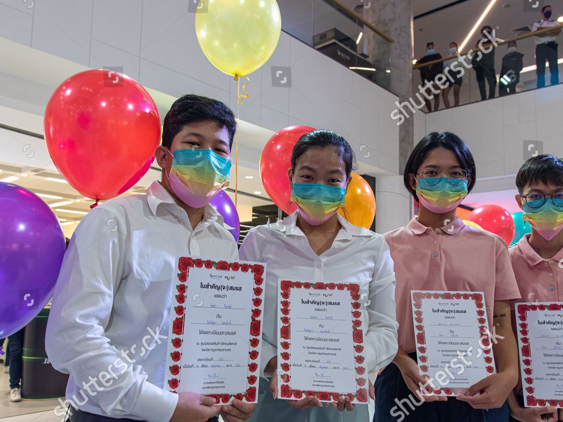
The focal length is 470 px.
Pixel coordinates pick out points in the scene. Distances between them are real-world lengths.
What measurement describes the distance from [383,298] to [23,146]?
514cm

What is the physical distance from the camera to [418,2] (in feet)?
34.5

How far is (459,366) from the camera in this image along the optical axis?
1389mm

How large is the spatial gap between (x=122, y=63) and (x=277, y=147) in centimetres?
235

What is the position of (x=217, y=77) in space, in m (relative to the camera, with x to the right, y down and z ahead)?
(-0.70, -1.47, 5.23)

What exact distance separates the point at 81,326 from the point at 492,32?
9885 mm

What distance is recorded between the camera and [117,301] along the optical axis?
1.17m

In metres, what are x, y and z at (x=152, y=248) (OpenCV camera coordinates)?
(-0.34, 0.10, 1.22)

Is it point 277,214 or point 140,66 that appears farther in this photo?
point 277,214

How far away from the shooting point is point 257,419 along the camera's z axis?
4.29ft

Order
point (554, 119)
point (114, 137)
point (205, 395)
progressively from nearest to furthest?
1. point (205, 395)
2. point (114, 137)
3. point (554, 119)

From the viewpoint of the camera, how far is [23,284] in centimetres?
136

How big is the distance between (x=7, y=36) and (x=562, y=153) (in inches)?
293

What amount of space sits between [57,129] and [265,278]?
1.14m

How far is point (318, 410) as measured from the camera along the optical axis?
51.0 inches

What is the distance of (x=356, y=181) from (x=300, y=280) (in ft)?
6.70

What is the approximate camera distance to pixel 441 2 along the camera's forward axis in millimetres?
10396

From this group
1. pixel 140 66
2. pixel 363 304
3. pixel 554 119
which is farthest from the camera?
pixel 554 119

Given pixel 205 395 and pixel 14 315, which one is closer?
pixel 205 395

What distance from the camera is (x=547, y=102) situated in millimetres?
7502

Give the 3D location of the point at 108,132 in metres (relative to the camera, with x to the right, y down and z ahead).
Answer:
(-0.66, -0.30, 1.80)

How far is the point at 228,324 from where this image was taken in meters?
1.17

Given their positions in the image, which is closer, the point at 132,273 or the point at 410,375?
the point at 132,273
